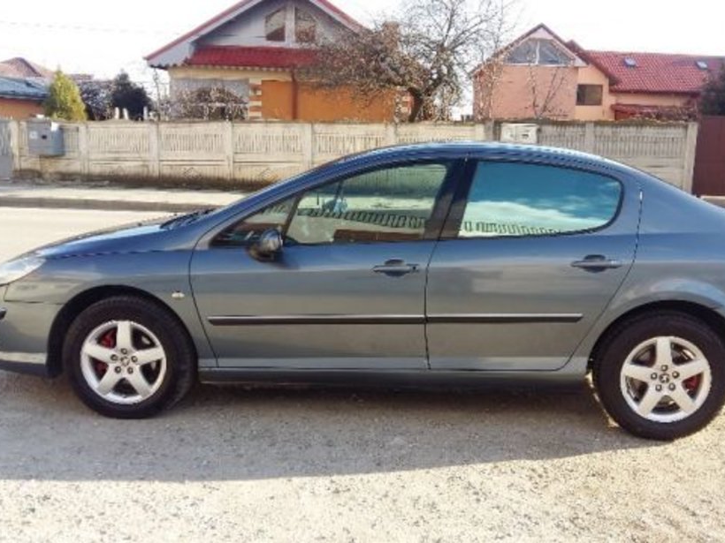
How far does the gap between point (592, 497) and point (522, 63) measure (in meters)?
36.8

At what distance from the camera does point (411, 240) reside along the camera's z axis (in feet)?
12.6

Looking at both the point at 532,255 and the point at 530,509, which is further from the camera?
the point at 532,255

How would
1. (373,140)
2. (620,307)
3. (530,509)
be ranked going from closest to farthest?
(530,509) < (620,307) < (373,140)

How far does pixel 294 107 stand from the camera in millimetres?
27738

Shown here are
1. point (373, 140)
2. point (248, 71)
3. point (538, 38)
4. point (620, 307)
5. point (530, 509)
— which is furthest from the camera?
point (538, 38)

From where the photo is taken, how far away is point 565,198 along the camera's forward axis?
3868mm

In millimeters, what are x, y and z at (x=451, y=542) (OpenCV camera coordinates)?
(330, 1008, 2898)

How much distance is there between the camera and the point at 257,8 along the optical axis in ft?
91.4

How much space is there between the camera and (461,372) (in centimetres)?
388

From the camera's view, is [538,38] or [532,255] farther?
[538,38]

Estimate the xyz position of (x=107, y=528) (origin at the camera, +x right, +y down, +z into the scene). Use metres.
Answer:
(-0.97, 0.98, 3.04)

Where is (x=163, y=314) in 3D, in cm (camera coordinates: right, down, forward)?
(-99, 22, 399)

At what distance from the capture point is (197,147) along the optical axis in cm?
1888

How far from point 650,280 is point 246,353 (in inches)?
79.8

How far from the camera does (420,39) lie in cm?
2289

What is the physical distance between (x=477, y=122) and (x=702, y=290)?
48.9 feet

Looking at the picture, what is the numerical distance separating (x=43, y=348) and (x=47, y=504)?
110 centimetres

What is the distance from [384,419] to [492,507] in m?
1.02

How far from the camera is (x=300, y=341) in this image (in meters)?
3.94

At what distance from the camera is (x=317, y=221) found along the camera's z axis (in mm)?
3960

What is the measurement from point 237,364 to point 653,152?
52.4ft
